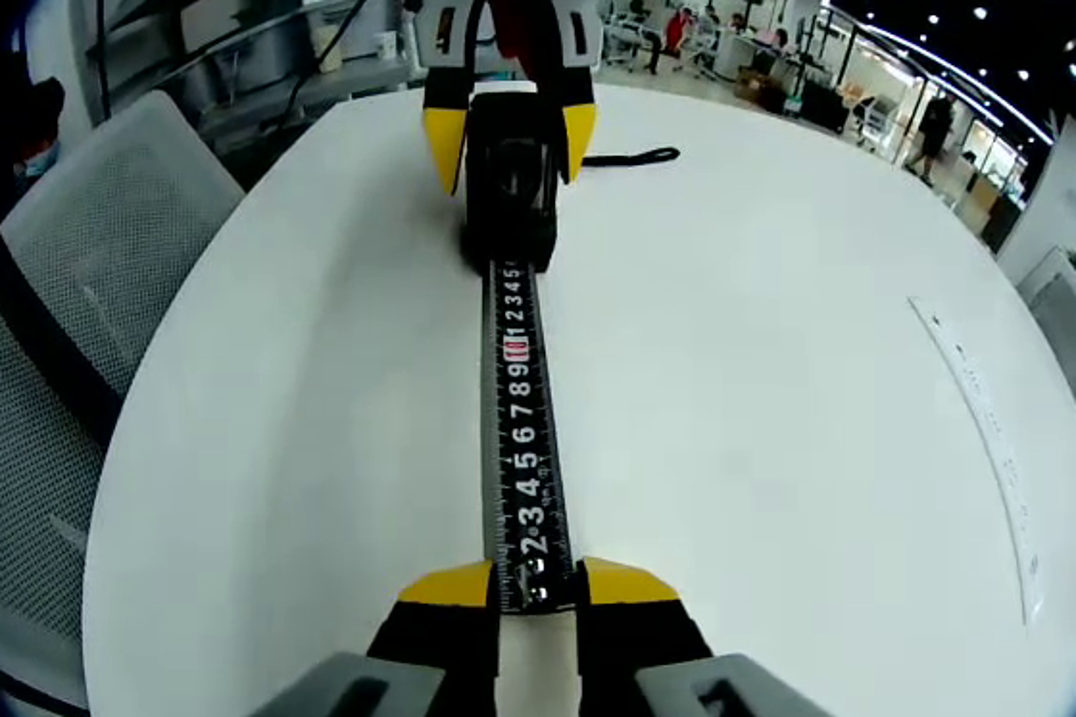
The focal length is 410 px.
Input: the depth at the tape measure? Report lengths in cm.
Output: 11.7cm
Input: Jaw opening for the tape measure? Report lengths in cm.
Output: 2.5cm
